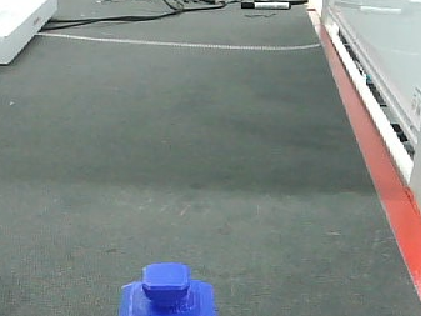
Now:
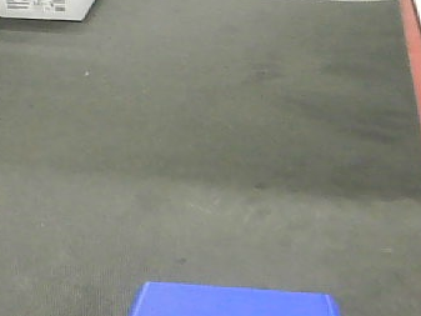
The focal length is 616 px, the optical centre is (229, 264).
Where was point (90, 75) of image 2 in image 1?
[15, 104]
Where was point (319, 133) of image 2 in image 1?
[254, 143]
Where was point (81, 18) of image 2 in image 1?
[7, 62]
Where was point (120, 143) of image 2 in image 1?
[45, 155]
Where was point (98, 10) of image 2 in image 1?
[24, 57]
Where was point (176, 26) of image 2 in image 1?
[106, 68]
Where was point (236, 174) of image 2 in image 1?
[170, 177]
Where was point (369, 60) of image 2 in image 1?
[299, 90]
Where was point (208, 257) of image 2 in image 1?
[141, 247]
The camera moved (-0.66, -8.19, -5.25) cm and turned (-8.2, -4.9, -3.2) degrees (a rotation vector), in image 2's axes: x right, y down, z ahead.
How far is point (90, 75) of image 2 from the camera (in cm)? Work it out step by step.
Match in image 1: (15, 104)
Lens distortion: small
With the camera's turn undone = (15, 104) rotated by (8.2, 4.9, 3.2) degrees = (75, 0)
Parallax in y = 0 - 75 = -75 px
Pixels from centre = 0 - 264 = -264 px
Depth = (focal length * move down - pixels from centre * move ahead) / parallax = (616 * (-8.19) - (-264) * (-5.25)) / (-75) = (-5045.04 - 1386) / (-75) = -6431.04 / (-75) = 85.7 cm
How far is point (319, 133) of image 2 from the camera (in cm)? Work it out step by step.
Match in image 1: (254, 143)
Lens distortion: small
With the camera's turn undone = (254, 143) rotated by (8.2, 4.9, 3.2) degrees = (319, 50)
Parallax in y = 50 - 133 = -83 px
Pixels from centre = 50 - 264 = -214 px
Depth = (focal length * move down - pixels from centre * move ahead) / parallax = (616 * (-8.19) - (-214) * (-5.25)) / (-83) = (-5045.04 - 1123.5) / (-83) = -6168.54 / (-83) = 74.3 cm
